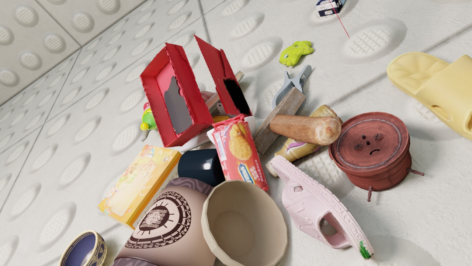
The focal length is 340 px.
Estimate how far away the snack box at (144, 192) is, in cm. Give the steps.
Edges: (172, 149), (115, 220)
Actual span ≈ 21.6 cm
Apparent span = √((172 − 115)² + (220 − 149)²) = 91 px
Depth = focal length × actual span / apparent span = 340 × 21.6 / 91 = 80.7 cm
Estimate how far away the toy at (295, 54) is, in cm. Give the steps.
Edges: (281, 63), (311, 42)
Actual span ≈ 9.8 cm
Apparent span = √((311 − 281)² + (63 − 42)²) = 37 px
Depth = focal length × actual span / apparent span = 340 × 9.8 / 37 = 90.1 cm
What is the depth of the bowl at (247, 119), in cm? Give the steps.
Edges: (206, 135), (255, 123)
Actual span ≈ 11.3 cm
Apparent span = √((255 − 206)² + (135 − 123)²) = 50 px
Depth = focal length × actual span / apparent span = 340 × 11.3 / 50 = 76.8 cm
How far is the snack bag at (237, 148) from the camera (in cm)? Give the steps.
Edges: (238, 115), (265, 191)
Actual span ≈ 15.7 cm
Apparent span = √((265 − 238)² + (191 − 115)²) = 81 px
Depth = focal length × actual span / apparent span = 340 × 15.7 / 81 = 65.9 cm
